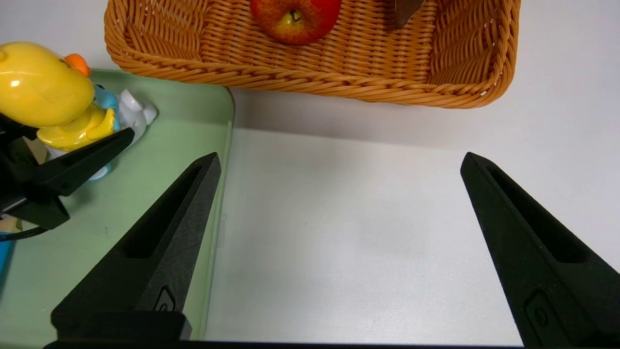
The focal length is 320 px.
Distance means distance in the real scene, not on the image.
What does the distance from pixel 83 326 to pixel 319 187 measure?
0.806 feet

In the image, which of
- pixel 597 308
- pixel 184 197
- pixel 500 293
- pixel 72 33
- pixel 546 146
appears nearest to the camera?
pixel 597 308

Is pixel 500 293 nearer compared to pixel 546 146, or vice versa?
pixel 500 293

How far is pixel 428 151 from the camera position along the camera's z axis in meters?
0.298

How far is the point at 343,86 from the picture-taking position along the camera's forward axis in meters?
0.217

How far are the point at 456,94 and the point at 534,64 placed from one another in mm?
165

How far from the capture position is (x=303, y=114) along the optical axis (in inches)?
12.11

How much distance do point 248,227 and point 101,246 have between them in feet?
0.454

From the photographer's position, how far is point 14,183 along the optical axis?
21.3 centimetres

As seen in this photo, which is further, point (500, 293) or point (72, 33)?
point (72, 33)

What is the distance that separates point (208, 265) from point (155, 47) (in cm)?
19.1

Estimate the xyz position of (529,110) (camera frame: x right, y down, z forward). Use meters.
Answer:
(0.211, -0.064, 0.303)

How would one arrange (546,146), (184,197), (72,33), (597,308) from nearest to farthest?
(597,308) → (184,197) → (546,146) → (72,33)

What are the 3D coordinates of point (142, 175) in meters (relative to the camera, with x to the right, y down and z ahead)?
(-0.163, -0.001, 0.300)

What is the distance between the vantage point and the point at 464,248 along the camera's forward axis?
28.2 centimetres

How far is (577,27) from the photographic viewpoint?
0.316 meters

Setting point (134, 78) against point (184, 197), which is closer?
point (184, 197)

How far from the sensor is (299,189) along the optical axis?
0.969ft

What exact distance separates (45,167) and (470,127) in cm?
36.0

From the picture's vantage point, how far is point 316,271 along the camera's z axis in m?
0.283

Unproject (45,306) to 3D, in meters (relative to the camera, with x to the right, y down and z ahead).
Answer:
(-0.244, 0.118, 0.284)

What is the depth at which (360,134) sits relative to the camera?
0.993 ft

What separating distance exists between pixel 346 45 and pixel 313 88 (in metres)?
0.112
